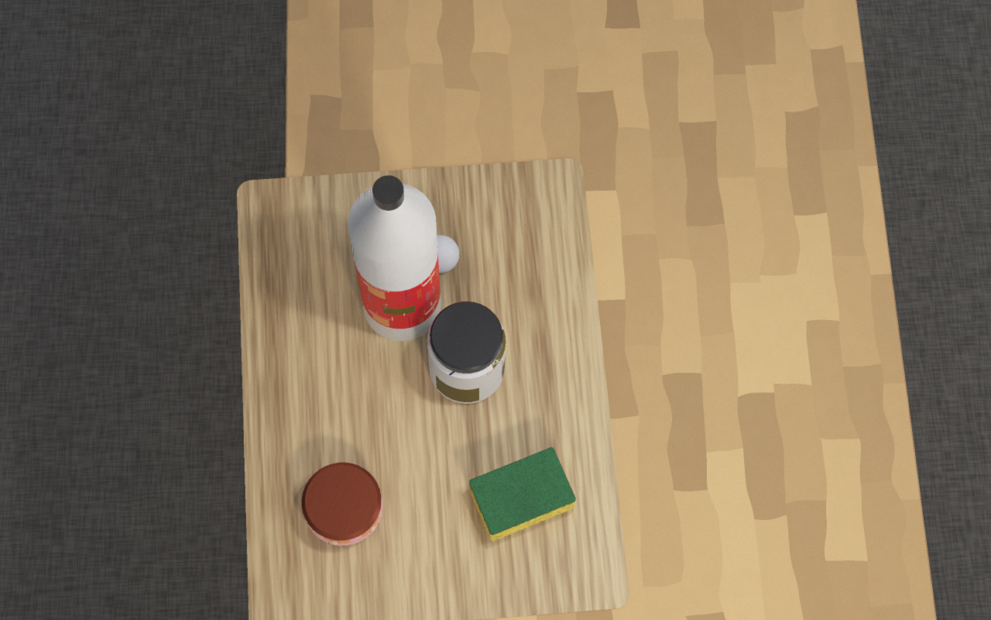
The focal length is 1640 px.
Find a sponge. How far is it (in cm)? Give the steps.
Position in the image: (522, 494)
Opposite edges: (478, 511), (565, 476)
Apparent span = sqrt((565 - 478)^2 + (511 - 476)^2) = 94 px
Real span: about 10.0 cm
Depth = focal length * real span / apparent span = 1640 * 10.0 / 94 = 174.5 cm
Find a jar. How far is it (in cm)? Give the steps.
Position in the image: (466, 352)
Opposite edges: (428, 352), (505, 352)
Apparent span = 505 - 428 = 77 px
Real span: about 8.0 cm
Depth = focal length * real span / apparent span = 1640 * 8.0 / 77 = 170.4 cm
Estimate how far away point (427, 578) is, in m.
1.749
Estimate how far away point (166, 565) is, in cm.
264.0
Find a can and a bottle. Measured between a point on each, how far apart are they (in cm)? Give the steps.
Can: at (342, 504), depth: about 174.1 cm
Bottle: at (396, 258), depth: about 162.0 cm
Offset across the image: about 26.4 cm
Depth offset = 174.1 - 162.0 = 12.1 cm
Straight-line distance = sqrt(offset across the image^2 + depth offset^2) = sqrt(26.4^2 + 12.1^2) = 29.0 cm
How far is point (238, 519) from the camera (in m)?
2.667
